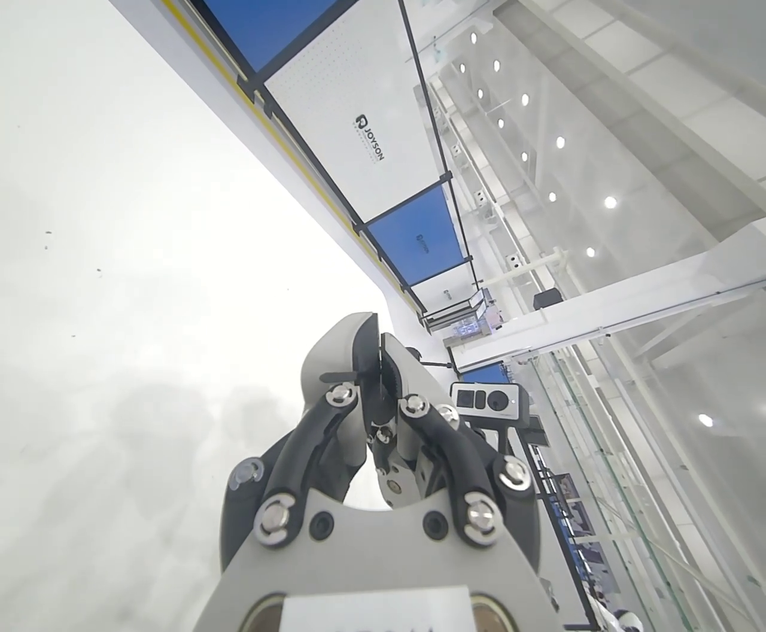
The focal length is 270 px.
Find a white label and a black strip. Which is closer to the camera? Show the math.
White label: at (423, 608), depth ~ 4.8 cm
Black strip: at (445, 176), depth ~ 228.8 cm
Comparison: 4.8 < 228.8
Closer: white label
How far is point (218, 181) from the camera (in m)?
0.316
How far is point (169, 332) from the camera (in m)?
0.206
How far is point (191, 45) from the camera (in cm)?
136.3
